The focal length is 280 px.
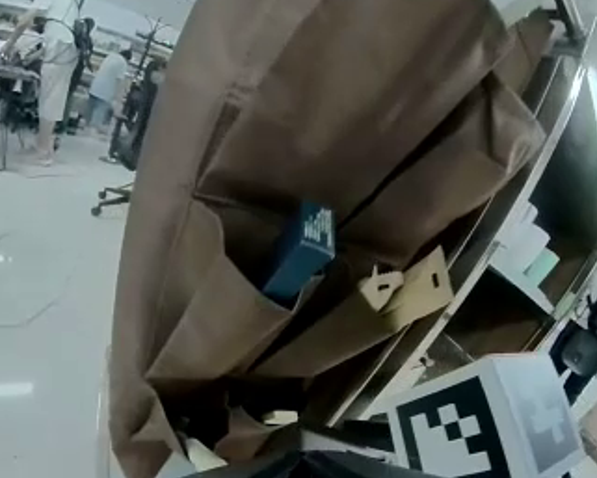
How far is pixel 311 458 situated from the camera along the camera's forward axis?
0.271 ft

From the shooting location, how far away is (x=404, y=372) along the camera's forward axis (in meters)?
0.302

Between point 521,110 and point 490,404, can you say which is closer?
point 490,404

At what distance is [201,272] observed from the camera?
6.68 inches

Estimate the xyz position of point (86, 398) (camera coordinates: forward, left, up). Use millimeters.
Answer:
(511, 529, -369)

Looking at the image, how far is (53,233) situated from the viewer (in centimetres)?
115.7

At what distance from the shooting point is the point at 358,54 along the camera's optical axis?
0.443 feet

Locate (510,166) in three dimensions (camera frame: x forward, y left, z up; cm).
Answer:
(18.8, -15.8, 6.1)

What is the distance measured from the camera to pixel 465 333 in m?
0.863

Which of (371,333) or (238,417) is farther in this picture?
(238,417)

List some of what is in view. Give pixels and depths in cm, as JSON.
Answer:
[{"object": "blue box", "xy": [298, 252], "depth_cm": 13.3}]

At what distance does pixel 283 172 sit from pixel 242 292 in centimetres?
7.8

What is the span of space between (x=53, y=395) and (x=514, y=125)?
36.06 inches

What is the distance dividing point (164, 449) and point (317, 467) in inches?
15.98

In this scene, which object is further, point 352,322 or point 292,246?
point 352,322

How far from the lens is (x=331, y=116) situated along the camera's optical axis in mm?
156

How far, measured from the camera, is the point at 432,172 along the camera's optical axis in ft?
0.631

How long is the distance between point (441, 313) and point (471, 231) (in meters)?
0.093
